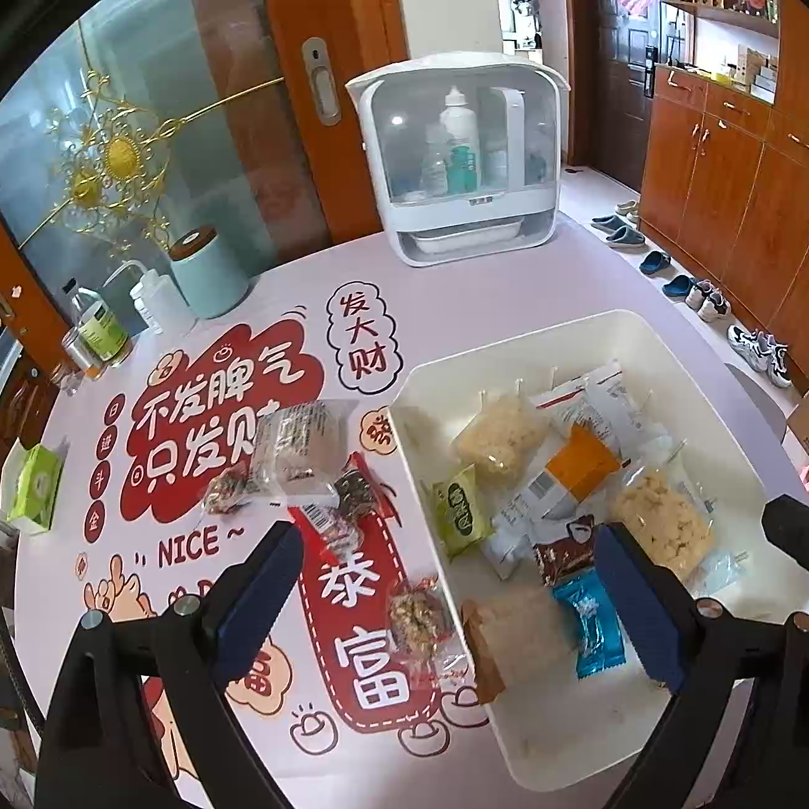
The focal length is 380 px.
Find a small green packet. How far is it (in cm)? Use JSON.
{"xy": [462, 523], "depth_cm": 28.6}
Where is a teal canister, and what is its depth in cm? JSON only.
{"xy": [210, 276], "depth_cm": 47.3}
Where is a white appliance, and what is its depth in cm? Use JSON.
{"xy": [496, 203], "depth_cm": 43.6}
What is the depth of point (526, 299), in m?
0.463
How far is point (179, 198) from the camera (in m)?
0.447
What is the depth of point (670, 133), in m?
1.207
